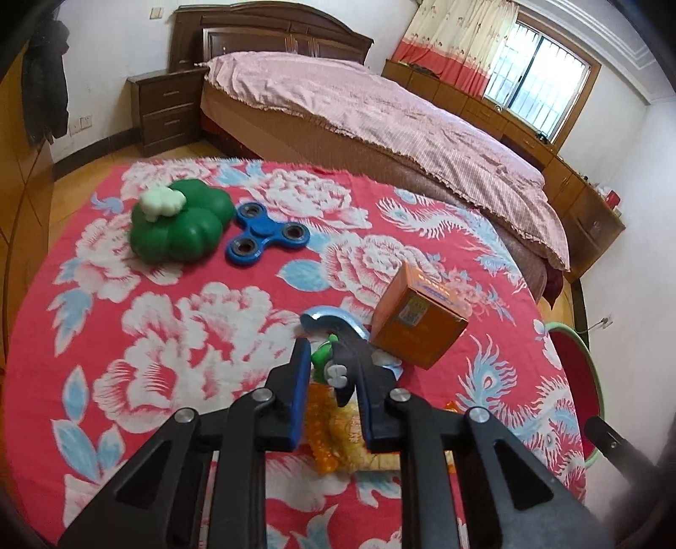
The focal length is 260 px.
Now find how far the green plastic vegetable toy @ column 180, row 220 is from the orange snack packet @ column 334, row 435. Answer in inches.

6.9 in

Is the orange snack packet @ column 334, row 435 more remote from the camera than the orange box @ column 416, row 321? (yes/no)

no

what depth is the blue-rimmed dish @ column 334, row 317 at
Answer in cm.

16.3 cm

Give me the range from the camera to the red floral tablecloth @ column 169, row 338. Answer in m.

0.139 m

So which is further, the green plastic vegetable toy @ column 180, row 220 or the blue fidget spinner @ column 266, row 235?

the blue fidget spinner

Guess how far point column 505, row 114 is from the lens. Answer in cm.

203.2 cm

